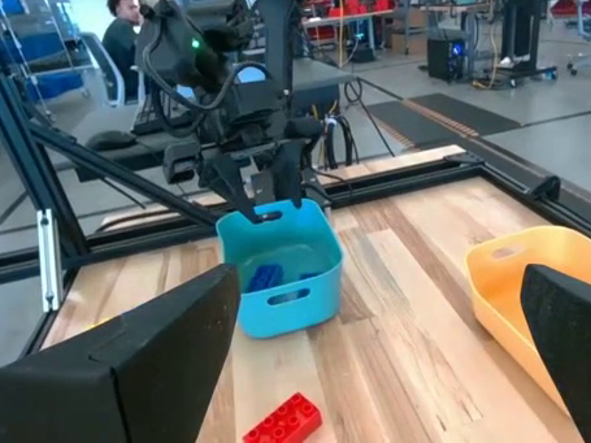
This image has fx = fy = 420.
camera to the red block seen at x=292, y=421 distance pls
(a) 0.20 meters
(b) 0.37 meters
(c) 0.69 meters
Answer:
b
Which way is the red block seen at x=292, y=421 from the fingertips, left or right, and how far?
(a) right 0.06 meters
(b) left 0.06 meters
Answer:
b
